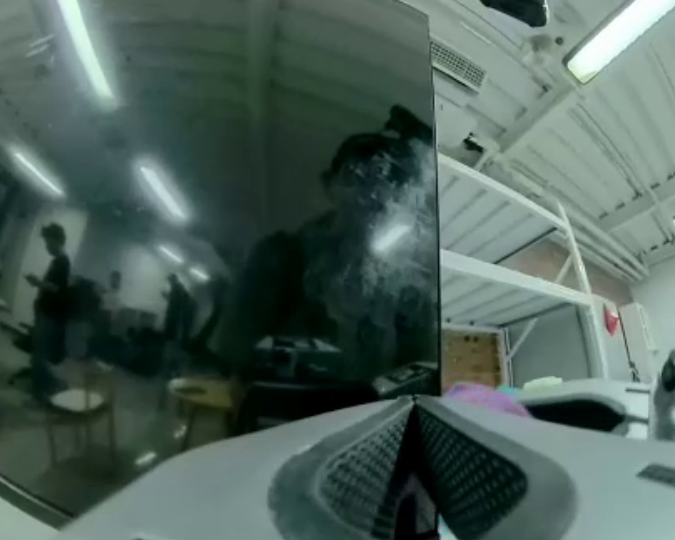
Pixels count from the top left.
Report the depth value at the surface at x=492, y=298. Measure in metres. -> 0.943 metres.
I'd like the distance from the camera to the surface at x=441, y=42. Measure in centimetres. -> 98.5 centimetres.
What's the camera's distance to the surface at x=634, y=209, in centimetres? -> 152.3 centimetres.
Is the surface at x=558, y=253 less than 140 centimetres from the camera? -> No.
